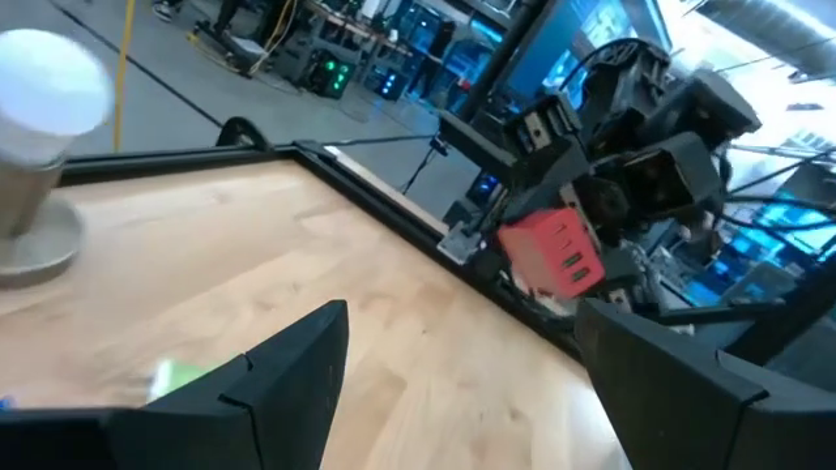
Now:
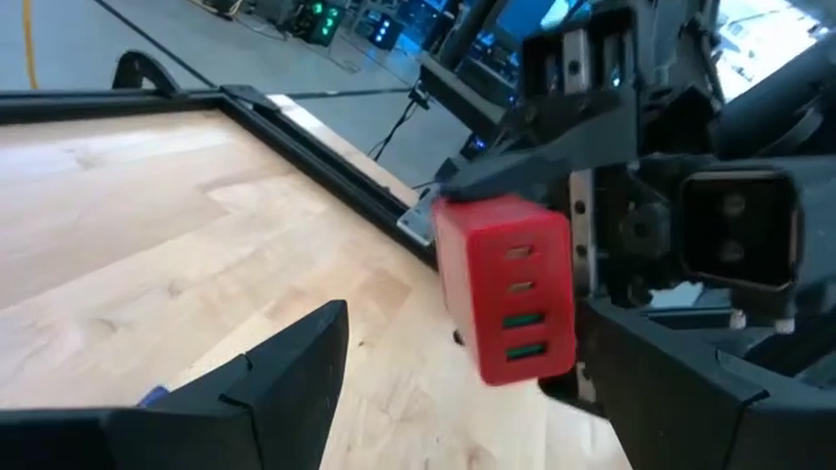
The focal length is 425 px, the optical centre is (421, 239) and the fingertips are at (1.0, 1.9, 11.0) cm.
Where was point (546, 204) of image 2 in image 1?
[555, 208]
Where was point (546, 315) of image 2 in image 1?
[583, 255]
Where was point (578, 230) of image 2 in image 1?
[578, 216]
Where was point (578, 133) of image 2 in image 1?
[556, 167]
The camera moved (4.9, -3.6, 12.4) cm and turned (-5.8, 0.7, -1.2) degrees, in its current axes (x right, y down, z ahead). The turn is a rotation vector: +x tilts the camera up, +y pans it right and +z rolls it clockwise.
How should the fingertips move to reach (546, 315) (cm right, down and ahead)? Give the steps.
In image 1: (583, 255)
Lens distortion: small
Without the rotation = (583, 255) rotated by (5.8, -0.7, 1.2) degrees = (577, 215)
Parallax in y = 215 − 315 = -100 px
Pixels from centre = 215 − 239 = -24 px
Depth = (focal length × move down − pixels from centre × move ahead) ÷ parallax = (425 × (-3.6) − (-24) × 12.4) ÷ (-100) = (-1530 − (-297.6)) ÷ (-100) = -1232.4 ÷ (-100) = 12.3 cm
Right of the camera = (x − centre x) × depth ÷ focal length = (546 − 421) × 12.3 ÷ 425 = 3.6 cm
Down from the camera = (y − centre y) × depth ÷ focal length = (315 − 239) × 12.3 ÷ 425 = 2.2 cm
From the fingertips = (right, down, depth) − fingertips = (3.6, 2.2, 12.3) − (1.0, 1.9, 11.0) = (2.6, 0.3, 1.3) cm
Would the fingertips close on that exact spot? maybe
